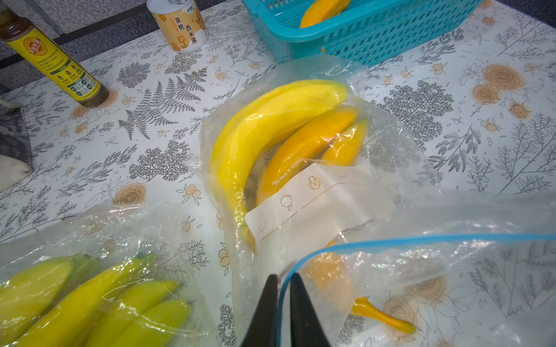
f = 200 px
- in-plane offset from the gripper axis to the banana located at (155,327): 10.3 centimetres left / 8.9 centimetres down
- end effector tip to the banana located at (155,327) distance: 13.8 centimetres
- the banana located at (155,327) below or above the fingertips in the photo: below
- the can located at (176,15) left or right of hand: left
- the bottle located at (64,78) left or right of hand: left
